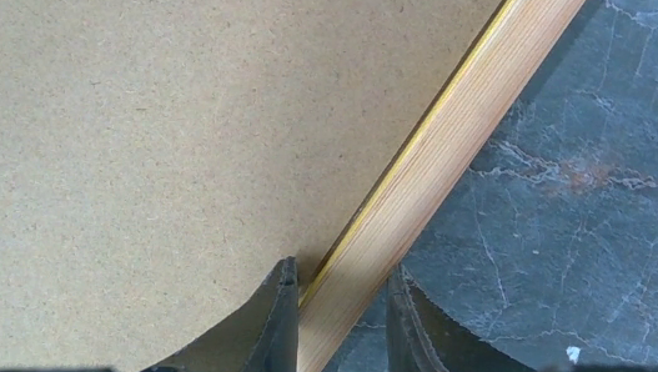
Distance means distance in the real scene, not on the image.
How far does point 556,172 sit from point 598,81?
0.092 ft

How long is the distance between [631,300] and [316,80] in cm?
11.5

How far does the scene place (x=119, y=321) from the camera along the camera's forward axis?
16.7cm

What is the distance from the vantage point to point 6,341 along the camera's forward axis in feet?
0.56

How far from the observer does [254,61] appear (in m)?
0.15

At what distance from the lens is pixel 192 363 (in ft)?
0.26

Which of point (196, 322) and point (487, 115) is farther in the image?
point (196, 322)

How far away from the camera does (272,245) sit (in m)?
0.16

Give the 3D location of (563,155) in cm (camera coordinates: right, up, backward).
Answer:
(6.8, 0.9, -15.4)

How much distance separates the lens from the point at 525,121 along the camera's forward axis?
154 mm

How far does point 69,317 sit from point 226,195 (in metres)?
0.06

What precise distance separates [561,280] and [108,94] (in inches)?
5.64

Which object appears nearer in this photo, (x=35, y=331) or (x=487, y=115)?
(x=487, y=115)

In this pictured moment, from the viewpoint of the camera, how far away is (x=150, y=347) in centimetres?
16.8

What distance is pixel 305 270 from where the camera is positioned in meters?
0.16

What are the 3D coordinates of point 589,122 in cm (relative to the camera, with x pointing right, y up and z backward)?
(7.5, 1.8, -15.2)

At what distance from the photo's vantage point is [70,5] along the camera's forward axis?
152 millimetres

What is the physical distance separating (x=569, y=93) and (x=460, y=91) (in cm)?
3.5

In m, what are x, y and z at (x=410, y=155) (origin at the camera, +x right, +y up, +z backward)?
(0.022, 0.008, -0.147)

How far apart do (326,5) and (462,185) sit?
0.208ft
